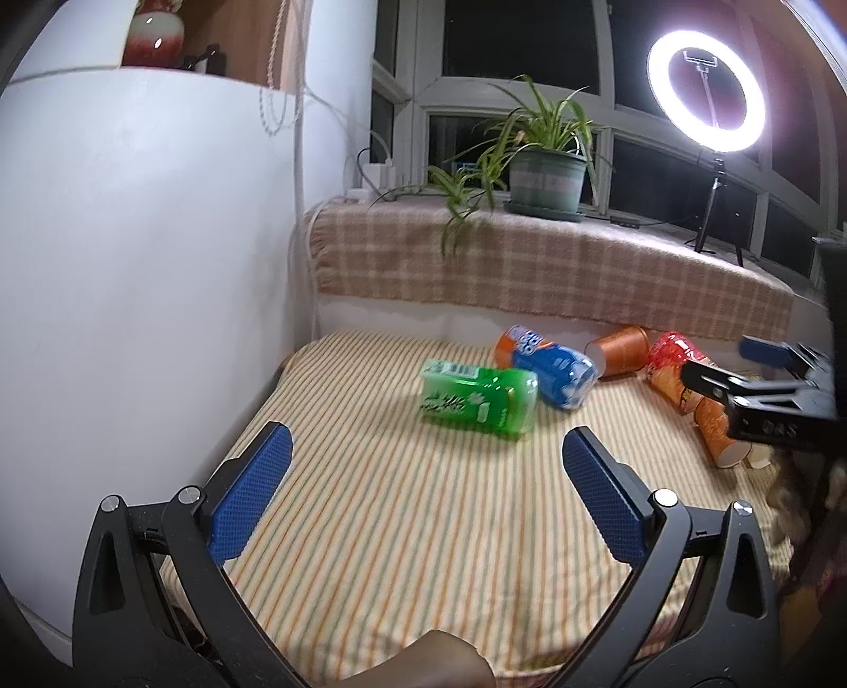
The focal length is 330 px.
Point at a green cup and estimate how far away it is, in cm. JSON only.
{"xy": [479, 405], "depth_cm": 31.1}
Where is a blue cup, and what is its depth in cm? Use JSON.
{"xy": [551, 373], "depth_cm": 35.1}
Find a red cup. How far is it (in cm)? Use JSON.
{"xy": [673, 365], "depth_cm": 34.0}
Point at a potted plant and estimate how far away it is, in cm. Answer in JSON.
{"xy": [548, 178], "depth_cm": 45.6}
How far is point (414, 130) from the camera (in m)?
0.99
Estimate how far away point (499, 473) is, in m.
0.28
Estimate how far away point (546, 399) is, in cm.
37.9
